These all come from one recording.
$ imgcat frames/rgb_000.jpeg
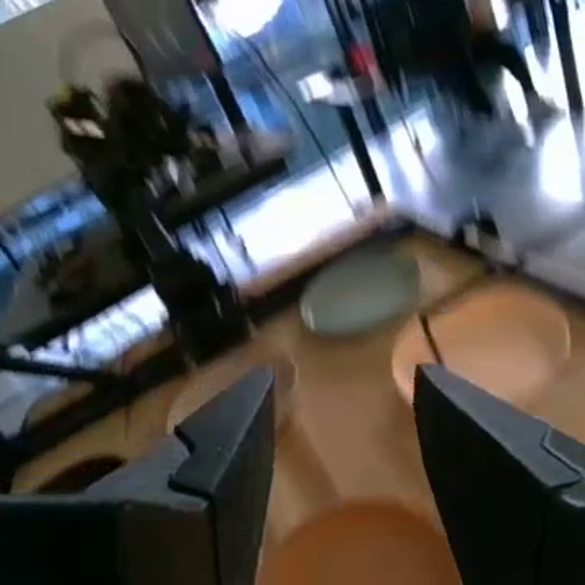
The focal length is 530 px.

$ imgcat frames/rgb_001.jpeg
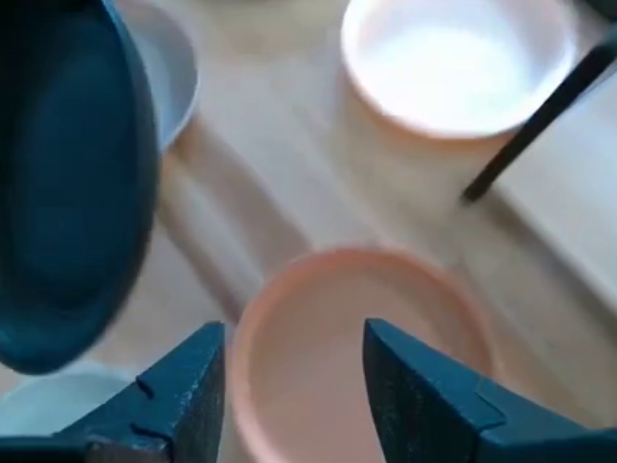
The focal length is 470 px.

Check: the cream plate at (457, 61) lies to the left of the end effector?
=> no
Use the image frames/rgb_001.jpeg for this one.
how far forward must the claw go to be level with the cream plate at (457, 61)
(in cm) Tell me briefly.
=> It's 34.6 cm.
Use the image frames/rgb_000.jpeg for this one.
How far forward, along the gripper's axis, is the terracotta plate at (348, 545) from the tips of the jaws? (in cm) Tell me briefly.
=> Roughly 25.6 cm.
